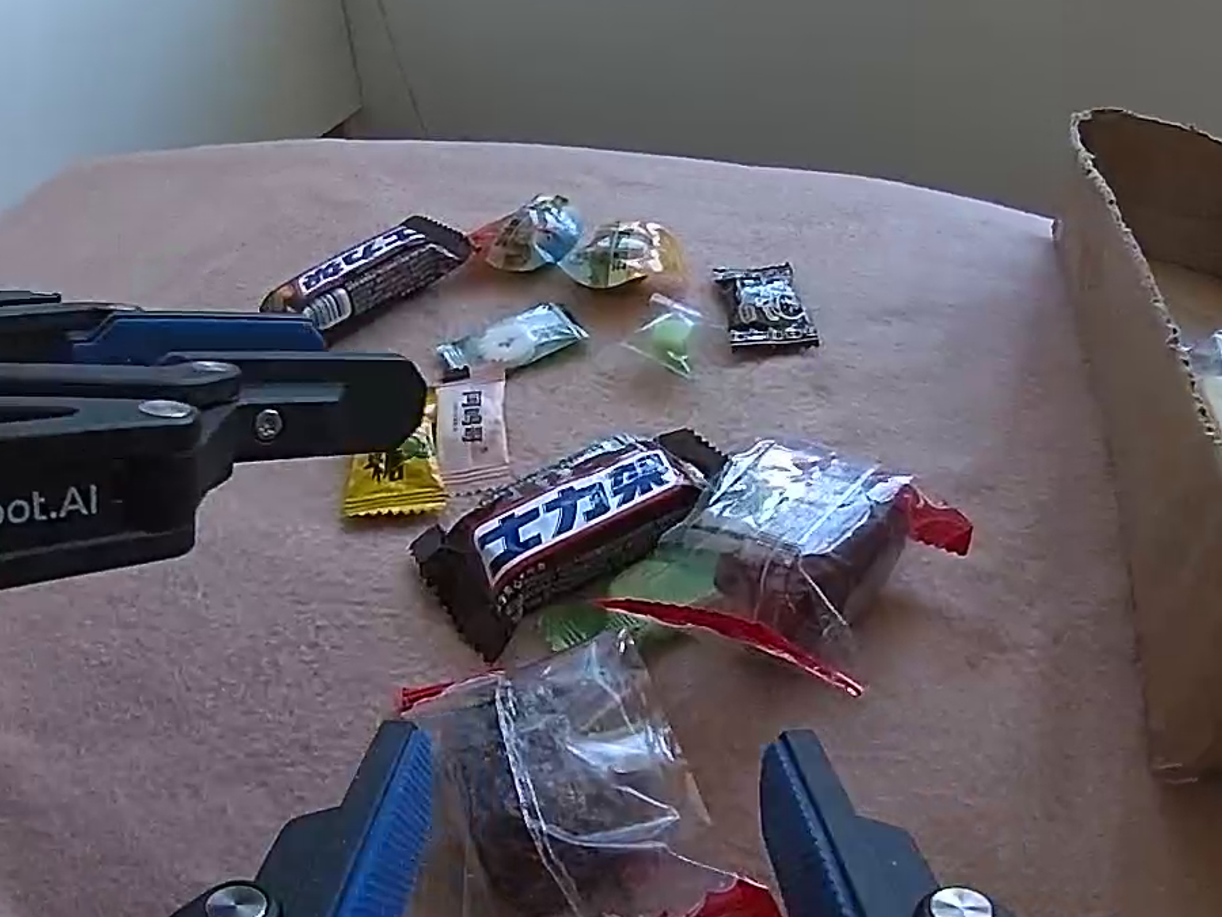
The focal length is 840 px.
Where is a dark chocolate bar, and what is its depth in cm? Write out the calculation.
Pixel: (587, 514)
Opposite edges: (539, 469), (611, 572)
Size in the image = √((611 - 539)² + (572 - 469)²) = 126 px
Actual size ≈ 3.1 cm
Depth = focal length × actual size / size in the image = 840 × 3.1 / 126 = 20.7 cm
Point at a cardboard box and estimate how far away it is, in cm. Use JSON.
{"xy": [1183, 231], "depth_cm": 27.2}
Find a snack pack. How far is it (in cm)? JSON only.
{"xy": [618, 844], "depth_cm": 12.5}
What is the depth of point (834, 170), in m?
0.692
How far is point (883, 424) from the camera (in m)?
0.230
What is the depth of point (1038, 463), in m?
0.216
